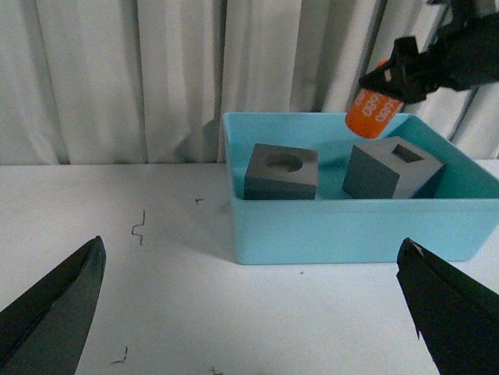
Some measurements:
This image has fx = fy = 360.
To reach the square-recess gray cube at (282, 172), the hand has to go right.
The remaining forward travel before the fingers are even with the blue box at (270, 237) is 23.5 centimetres.
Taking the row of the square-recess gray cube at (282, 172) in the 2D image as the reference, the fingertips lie below it.
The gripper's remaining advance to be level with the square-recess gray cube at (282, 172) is 30.2 centimetres.
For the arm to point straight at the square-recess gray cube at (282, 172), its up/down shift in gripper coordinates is 15.8 centimetres down.
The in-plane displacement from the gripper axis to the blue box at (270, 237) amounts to 5.9 centimetres right and 20.4 centimetres down.
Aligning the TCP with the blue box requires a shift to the right.
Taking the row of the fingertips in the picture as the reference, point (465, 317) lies below it.
